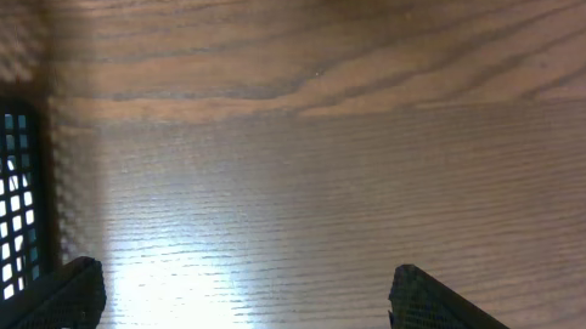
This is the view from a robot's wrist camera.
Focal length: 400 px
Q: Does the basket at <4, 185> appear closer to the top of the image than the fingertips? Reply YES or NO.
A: YES
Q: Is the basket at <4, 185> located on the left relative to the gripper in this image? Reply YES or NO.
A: YES
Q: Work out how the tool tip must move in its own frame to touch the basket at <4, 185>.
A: left: 13.5 cm, down: 3.9 cm, forward: 11.8 cm
